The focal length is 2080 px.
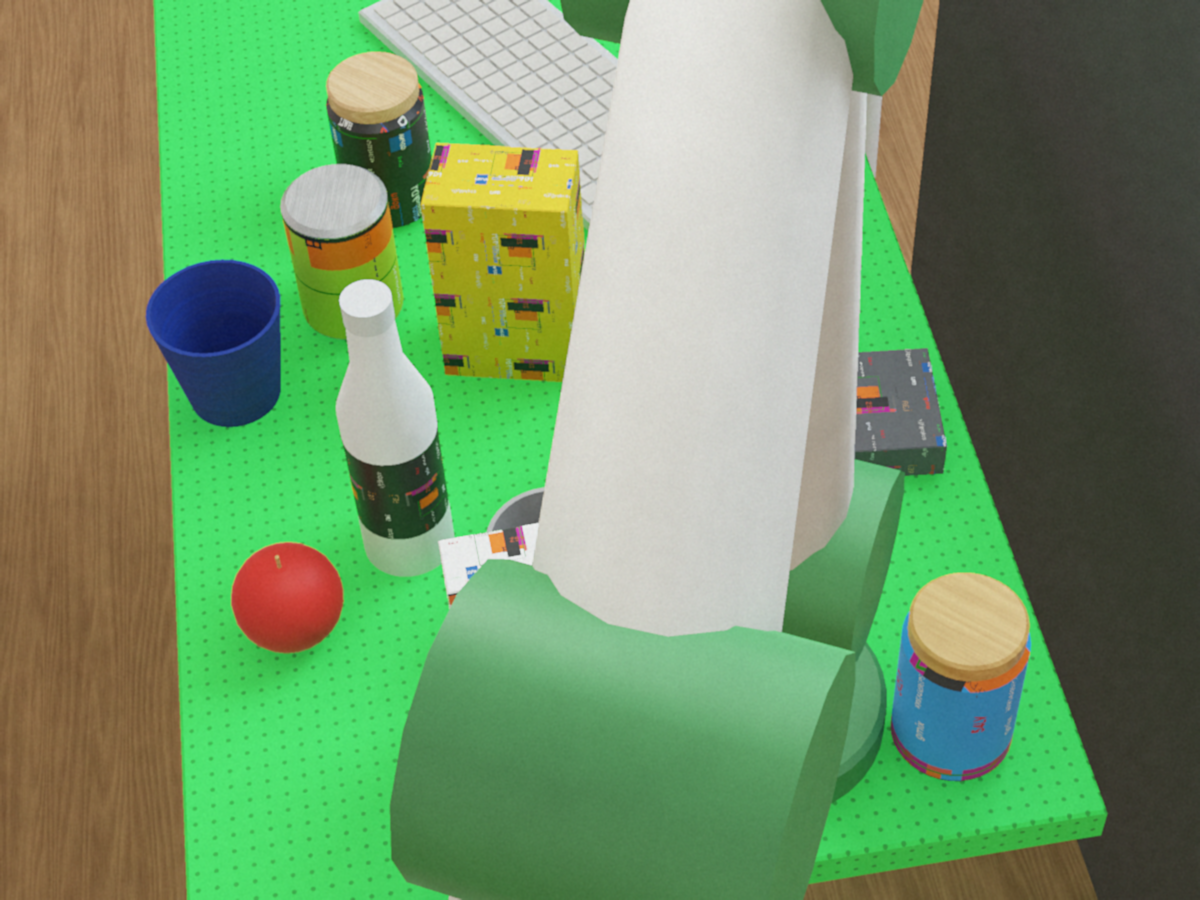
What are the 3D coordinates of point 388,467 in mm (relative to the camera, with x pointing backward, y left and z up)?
(-1275, 130, -11)

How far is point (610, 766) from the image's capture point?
607mm

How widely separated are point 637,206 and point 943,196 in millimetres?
1418

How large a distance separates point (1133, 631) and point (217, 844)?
789 mm

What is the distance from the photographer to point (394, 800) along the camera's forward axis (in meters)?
0.626

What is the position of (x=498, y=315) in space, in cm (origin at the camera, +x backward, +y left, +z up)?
(-142.0, 6.9, 9.2)

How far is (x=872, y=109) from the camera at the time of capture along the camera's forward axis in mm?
2197

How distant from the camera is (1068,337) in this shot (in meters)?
1.722

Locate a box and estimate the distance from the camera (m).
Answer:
(899,412), 1.396 m

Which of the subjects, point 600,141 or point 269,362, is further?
point 600,141

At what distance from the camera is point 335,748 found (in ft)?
4.197

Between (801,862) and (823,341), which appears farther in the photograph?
(823,341)

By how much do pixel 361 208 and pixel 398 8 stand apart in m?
0.350

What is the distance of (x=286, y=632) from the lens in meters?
1.286

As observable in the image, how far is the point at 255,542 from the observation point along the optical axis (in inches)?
54.53

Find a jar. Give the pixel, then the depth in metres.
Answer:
(960,676), 1.161 metres

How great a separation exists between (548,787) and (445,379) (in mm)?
880

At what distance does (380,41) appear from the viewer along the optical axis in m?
1.717

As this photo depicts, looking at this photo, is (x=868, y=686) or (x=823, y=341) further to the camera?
(x=868, y=686)
